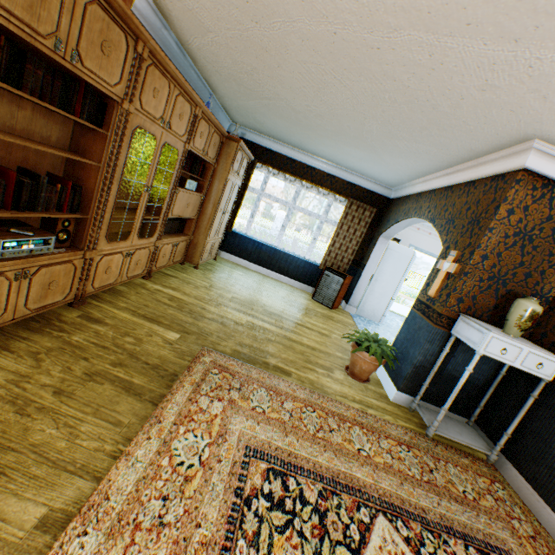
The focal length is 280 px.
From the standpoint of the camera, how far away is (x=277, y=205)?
7606cm

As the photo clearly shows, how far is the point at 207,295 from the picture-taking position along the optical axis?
4520mm

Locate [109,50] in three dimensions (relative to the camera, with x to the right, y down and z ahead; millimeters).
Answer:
(-1263, -1706, 2088)

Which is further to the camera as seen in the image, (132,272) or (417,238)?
(417,238)

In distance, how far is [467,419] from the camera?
11.3 feet

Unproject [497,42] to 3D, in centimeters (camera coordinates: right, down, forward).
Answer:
(147, -157, 186)

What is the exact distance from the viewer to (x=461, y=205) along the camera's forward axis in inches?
146

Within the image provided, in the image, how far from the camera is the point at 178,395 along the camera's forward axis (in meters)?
2.19

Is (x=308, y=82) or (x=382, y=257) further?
(x=382, y=257)

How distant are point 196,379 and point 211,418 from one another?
441mm

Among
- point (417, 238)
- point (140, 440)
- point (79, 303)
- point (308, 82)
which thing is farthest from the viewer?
point (417, 238)

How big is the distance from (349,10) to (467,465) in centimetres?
421

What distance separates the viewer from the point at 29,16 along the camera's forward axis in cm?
153

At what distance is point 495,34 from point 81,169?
3347 millimetres

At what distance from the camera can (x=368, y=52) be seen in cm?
244

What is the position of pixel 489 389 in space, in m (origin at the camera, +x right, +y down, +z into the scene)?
(2.55, 1.35, 3.33)

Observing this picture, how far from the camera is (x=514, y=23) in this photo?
169 centimetres

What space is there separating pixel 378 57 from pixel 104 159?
8.56ft

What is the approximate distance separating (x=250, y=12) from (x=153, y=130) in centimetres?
144

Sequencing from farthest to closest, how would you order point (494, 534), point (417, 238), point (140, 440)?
point (417, 238) → point (494, 534) → point (140, 440)

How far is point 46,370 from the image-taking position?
199 cm

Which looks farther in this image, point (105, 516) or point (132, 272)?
point (132, 272)

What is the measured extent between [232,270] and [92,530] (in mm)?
5557
